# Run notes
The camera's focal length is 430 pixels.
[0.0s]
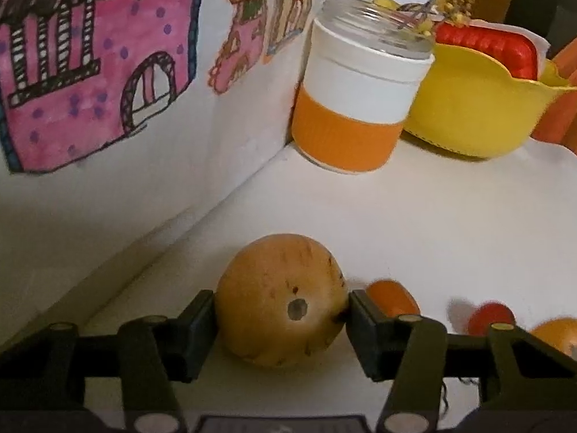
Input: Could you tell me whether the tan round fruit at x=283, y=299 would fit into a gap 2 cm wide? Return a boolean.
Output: false
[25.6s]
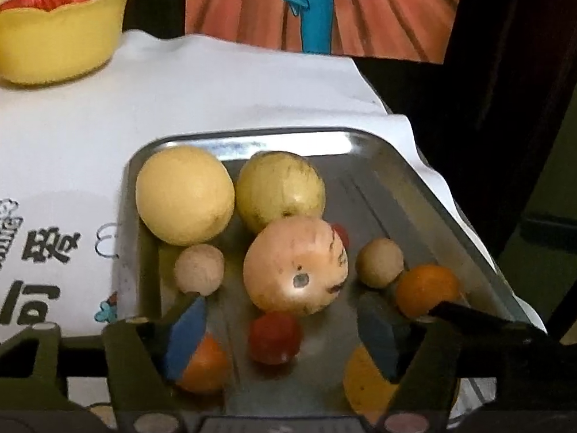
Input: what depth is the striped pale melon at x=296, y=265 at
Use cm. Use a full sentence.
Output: The camera's distance to the striped pale melon at x=296, y=265 comes out to 19.0 cm.
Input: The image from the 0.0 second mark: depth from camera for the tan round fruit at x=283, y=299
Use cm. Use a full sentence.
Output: The tan round fruit at x=283, y=299 appears at a camera distance of 13.7 cm.
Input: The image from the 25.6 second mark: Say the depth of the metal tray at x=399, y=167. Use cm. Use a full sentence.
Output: The camera is separated from the metal tray at x=399, y=167 by 31.1 cm.
